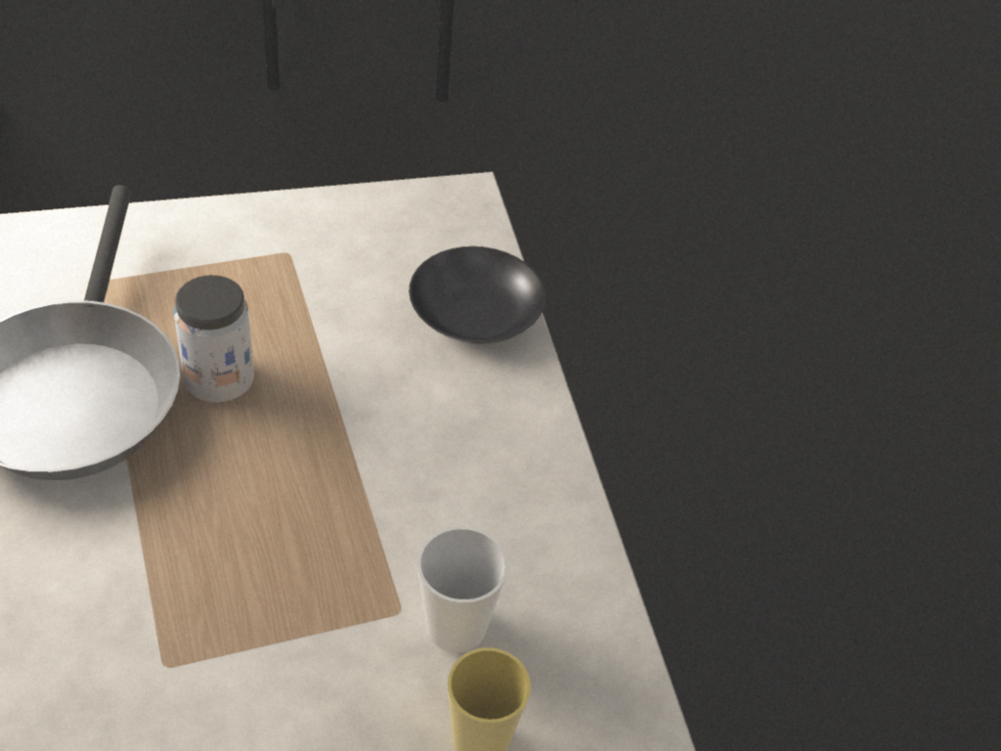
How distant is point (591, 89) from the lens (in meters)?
3.07

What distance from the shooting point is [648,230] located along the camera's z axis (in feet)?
9.02

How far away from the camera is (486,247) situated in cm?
159.1

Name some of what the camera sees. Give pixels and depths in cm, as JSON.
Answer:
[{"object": "pan", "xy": [82, 375], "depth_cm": 144.4}, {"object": "jar", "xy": [214, 338], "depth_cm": 135.9}]

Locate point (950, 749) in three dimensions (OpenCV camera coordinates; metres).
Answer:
(0.681, 0.566, 2.000)

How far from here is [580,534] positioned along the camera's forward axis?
4.458 ft

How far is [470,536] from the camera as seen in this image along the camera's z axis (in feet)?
4.02

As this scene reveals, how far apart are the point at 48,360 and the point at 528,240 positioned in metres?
1.39

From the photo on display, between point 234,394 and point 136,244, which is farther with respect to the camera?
point 136,244

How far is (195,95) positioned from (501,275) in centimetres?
159.1

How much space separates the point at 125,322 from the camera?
1.46 meters

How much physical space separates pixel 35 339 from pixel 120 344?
91mm

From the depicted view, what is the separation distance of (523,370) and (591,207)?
133.4 centimetres

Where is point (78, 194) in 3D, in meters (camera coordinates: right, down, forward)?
(-0.857, -0.369, 2.687)

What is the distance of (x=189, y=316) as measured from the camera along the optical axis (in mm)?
1346

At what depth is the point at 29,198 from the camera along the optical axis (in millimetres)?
2666

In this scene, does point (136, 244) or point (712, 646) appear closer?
point (136, 244)

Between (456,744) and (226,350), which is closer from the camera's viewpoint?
(456,744)
